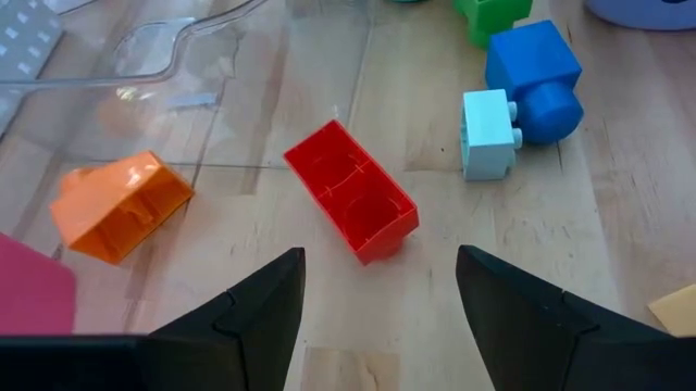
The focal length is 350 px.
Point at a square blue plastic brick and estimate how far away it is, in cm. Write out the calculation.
Position in the image: (533, 66)
Edges: (504, 31), (572, 131)
Size in the image = sqrt((572 - 504)^2 + (131 - 31)^2) = 121 px
Physical size ≈ 6.2 cm
Distance from the camera = focal length * physical size / size in the image = 350 * 6.2 / 121 = 17.9 cm
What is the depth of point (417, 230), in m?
0.175
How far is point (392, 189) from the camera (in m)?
0.150
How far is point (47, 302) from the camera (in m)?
0.184
